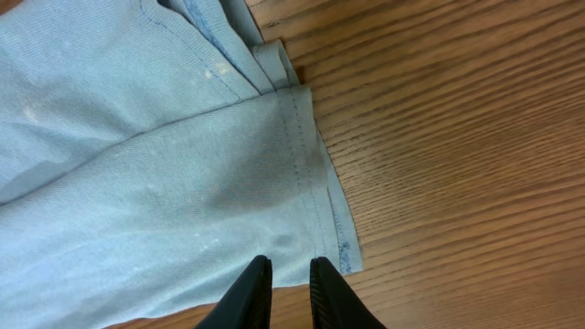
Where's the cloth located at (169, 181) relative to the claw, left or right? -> left
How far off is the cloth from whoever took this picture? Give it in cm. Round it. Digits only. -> 16
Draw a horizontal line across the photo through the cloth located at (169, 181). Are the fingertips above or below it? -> below
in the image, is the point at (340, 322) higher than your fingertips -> no
